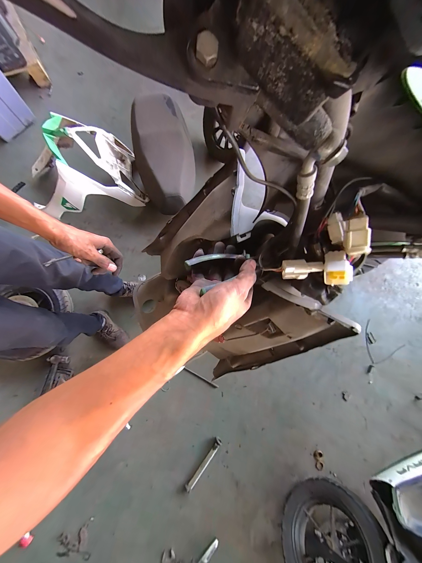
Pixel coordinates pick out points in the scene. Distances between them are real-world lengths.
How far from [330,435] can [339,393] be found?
230 mm

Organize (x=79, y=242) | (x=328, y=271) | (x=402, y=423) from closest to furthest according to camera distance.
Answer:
(x=328, y=271)
(x=79, y=242)
(x=402, y=423)

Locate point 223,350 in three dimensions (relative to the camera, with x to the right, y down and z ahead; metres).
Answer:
(0.030, 0.172, 0.449)

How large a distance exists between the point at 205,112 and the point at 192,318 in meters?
1.47

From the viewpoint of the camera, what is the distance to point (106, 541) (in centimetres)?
89.2

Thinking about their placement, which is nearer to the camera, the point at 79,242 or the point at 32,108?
the point at 79,242

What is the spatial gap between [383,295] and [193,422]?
151.1 centimetres

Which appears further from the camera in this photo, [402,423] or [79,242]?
[402,423]

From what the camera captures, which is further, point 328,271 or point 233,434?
point 233,434

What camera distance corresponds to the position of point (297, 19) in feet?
0.22

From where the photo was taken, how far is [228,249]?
0.30 m

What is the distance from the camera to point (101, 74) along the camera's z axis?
1.29 meters

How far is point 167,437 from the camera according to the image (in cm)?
98.0

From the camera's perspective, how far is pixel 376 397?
1.09m

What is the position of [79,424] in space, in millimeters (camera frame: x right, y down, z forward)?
(-110, 120, 150)

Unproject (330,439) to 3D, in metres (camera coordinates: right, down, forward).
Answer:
(0.684, 0.900, 1.022)

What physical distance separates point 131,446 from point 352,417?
1258mm

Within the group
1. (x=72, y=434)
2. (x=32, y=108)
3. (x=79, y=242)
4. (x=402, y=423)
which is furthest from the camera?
(x=32, y=108)

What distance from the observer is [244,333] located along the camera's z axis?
0.36 m

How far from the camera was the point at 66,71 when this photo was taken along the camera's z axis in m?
1.31

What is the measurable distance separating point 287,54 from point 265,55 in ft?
0.03

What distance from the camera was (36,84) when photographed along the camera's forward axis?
1.26 m

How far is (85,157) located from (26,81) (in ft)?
2.36
